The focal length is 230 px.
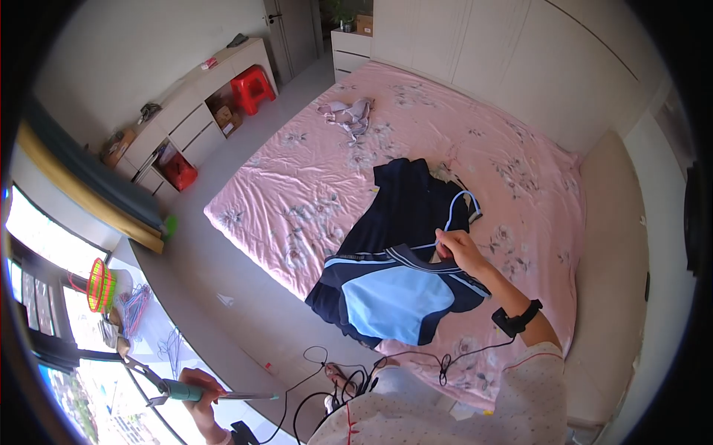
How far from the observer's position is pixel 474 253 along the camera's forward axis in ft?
1.155

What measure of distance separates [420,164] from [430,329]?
0.799 m

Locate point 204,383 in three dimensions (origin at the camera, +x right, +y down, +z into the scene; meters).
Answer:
(-0.230, 0.251, 0.222)

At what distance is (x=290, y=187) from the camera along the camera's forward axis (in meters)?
1.128

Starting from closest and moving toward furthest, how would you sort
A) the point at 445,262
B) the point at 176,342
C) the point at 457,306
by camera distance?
1. the point at 445,262
2. the point at 457,306
3. the point at 176,342

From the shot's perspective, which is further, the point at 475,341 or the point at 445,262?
the point at 475,341

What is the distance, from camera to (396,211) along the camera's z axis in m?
1.027

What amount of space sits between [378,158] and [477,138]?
0.712 metres

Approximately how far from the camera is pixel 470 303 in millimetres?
508

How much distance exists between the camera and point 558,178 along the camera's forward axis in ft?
3.743

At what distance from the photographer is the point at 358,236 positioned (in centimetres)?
100.5

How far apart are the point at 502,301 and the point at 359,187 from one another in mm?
865

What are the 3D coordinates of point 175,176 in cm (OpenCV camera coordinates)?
(-160.7, -38.2, 155.3)

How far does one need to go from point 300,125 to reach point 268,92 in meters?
1.210

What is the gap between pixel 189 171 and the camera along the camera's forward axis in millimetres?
1651

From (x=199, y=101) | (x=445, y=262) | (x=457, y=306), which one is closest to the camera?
(x=445, y=262)

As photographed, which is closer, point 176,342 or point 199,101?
point 176,342

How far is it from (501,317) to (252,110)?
8.302 feet

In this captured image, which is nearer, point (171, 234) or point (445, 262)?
point (445, 262)

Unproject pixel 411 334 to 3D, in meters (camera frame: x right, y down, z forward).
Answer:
(0.215, 0.438, 0.769)

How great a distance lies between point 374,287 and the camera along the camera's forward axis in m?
0.491

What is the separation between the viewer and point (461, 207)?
3.363ft

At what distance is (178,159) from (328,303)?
187.1 cm
